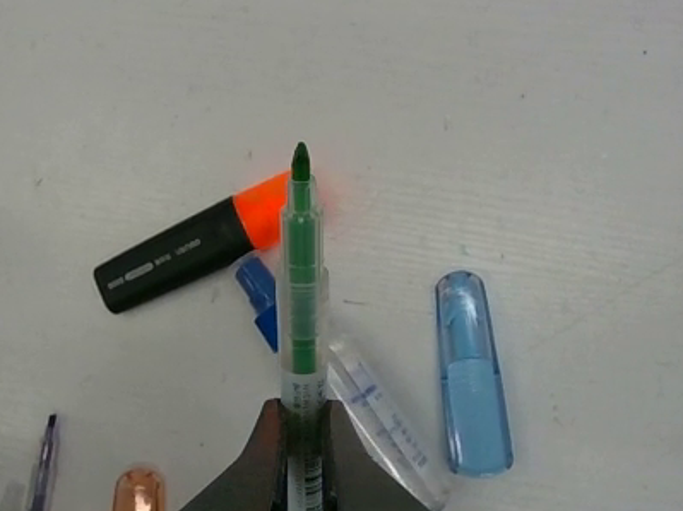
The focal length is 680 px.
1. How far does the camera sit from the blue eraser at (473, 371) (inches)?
Close to 10.8 inches.
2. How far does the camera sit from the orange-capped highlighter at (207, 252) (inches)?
Close to 11.4 inches.
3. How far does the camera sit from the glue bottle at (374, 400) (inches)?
Close to 11.1 inches.
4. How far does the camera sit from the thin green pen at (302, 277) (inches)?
Close to 5.0 inches.
